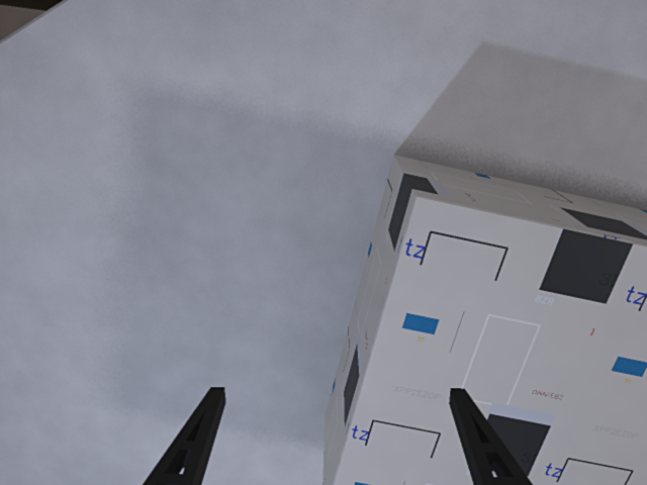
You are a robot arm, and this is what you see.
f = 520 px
Prompt: I need to know if the box at pixel 494,330 is closer than 51 centimetres to the camera. Yes or no?
Response: Yes

Prompt: Give the depth of pixel 350,442 relative to the camera. Answer in cm.
Response: Around 28.6 centimetres

Prompt: Estimate depth: pixel 34,62. Answer in cm.
Response: Around 31.4 centimetres

